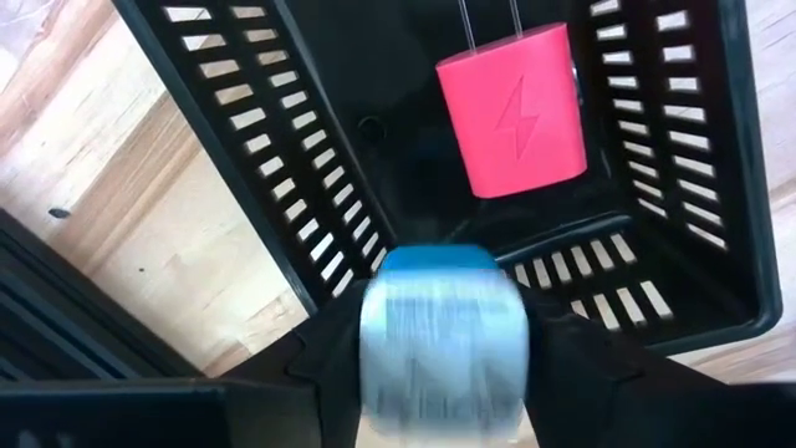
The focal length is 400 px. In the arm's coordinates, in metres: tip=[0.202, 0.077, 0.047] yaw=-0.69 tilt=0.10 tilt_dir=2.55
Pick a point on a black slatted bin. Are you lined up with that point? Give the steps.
Black slatted bin: pixel (300, 79)
Where the gripper would land: (439, 299)
Gap right in the image ≈ -0.052 m
Gap up in the image ≈ 0.055 m
Image right, in the arm's axes = (cos(yaw), sin(yaw)) = (cos(-0.69), sin(-0.69)) = (0.771, -0.637)
Image up, in the arm's axes = (-sin(yaw), cos(yaw)) = (0.637, 0.771)
Move = gap right × image right + gap up × image up = -0.052 × (0.771, -0.637) + 0.055 × (0.637, 0.771) = (-0.005, 0.076) m
New position = tip + move = (0.202, 0.077) + (-0.005, 0.076) = (0.197, 0.153) m
Length of the move = √((-0.005)² + 0.076²) = 0.076 m
Lined up (within 0.02 m)? 0.076 ≥ 0.02, so no
